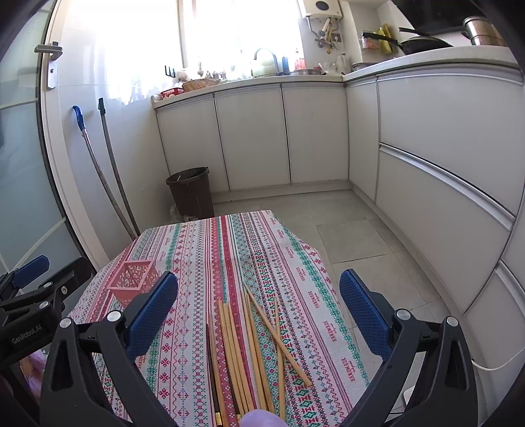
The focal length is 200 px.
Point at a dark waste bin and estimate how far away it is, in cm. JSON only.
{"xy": [190, 184], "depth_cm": 101.4}
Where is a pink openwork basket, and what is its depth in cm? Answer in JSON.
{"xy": [135, 278], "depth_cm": 32.6}
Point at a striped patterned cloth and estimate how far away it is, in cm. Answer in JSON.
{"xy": [214, 255], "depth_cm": 46.0}
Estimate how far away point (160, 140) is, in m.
1.14
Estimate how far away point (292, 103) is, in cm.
104.5
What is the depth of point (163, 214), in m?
1.14
